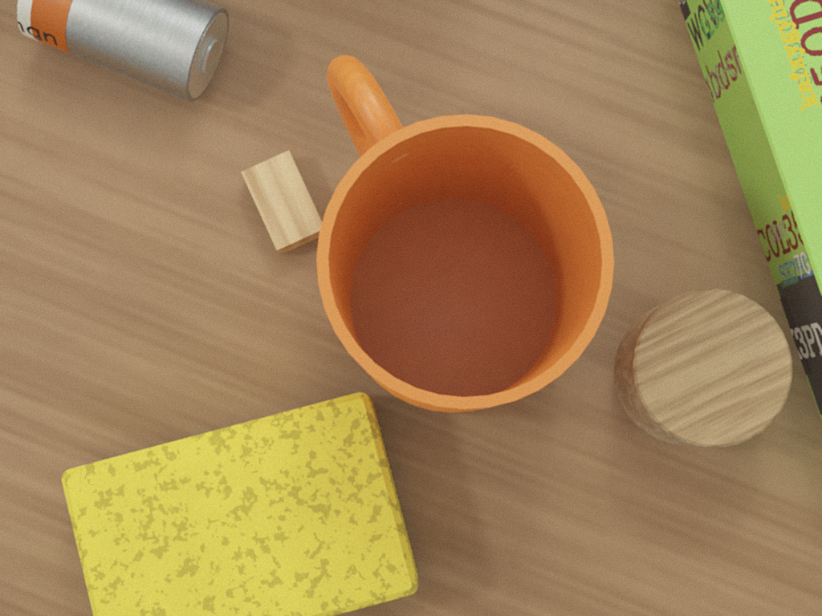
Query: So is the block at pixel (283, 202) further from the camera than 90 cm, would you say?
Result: No
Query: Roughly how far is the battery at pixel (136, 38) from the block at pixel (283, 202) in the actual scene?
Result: That's roughly 7.1 cm.
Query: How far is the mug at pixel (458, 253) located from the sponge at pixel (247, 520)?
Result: Approximately 11.3 cm.
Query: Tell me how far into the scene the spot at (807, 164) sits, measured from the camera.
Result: 37.2 cm from the camera.
